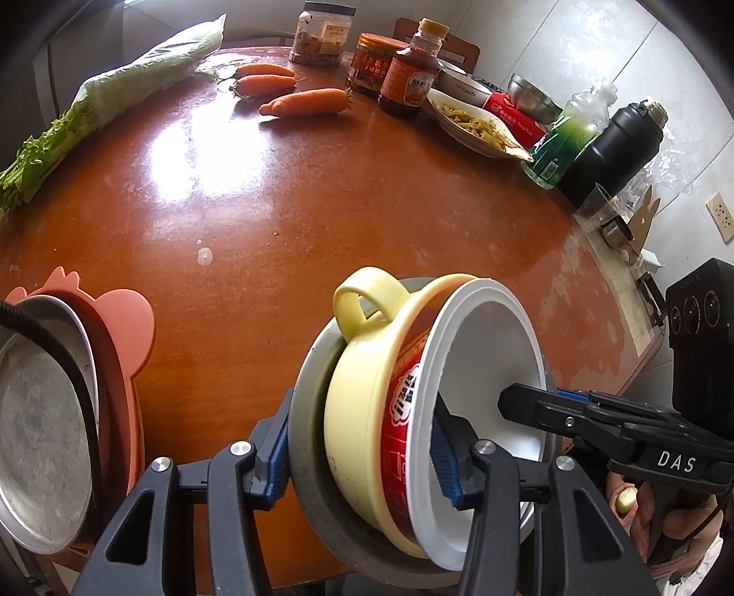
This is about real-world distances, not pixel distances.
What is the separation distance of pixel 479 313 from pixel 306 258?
0.110 m

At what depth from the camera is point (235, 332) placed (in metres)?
0.142

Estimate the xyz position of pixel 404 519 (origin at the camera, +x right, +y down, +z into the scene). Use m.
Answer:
(0.012, 0.057, 0.066)

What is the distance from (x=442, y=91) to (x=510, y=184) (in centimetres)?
28.2

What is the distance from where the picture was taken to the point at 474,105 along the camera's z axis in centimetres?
38.3

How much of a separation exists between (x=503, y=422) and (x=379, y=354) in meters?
0.097

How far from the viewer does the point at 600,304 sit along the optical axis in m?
0.273

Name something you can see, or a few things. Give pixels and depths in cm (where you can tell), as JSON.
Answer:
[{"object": "yellow bowl", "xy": [355, 412], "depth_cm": 7.6}, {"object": "pink dish", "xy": [123, 330], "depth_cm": 8.9}, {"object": "tabletop", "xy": [285, 220], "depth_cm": 18.1}, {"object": "white cup", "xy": [486, 361], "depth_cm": 13.1}, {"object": "grey metal plate", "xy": [306, 451], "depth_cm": 8.3}, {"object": "black flask", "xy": [616, 146]}]

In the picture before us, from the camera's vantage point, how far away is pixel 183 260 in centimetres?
14.8

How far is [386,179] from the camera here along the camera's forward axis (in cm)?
23.0

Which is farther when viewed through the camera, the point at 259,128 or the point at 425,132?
the point at 425,132

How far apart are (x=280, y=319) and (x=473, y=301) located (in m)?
0.104

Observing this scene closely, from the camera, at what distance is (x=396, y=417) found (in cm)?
7.3

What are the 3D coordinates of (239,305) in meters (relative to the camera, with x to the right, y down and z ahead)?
(-0.071, -0.008, 0.149)

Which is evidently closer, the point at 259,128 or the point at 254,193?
the point at 254,193

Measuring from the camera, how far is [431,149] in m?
0.283

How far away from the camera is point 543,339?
20.8 cm

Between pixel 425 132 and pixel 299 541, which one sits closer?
pixel 299 541
